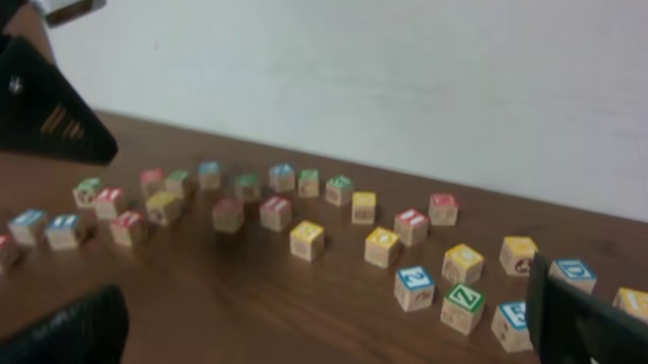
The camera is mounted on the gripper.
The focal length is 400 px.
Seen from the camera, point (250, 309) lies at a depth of 40 centimeters.
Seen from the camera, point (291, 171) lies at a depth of 59 centimeters.
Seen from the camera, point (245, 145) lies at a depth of 75 centimeters.
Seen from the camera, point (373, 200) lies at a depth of 52 centimeters.
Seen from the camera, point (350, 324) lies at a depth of 39 centimeters.
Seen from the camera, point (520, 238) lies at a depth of 45 centimeters.
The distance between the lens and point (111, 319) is 9 centimeters.
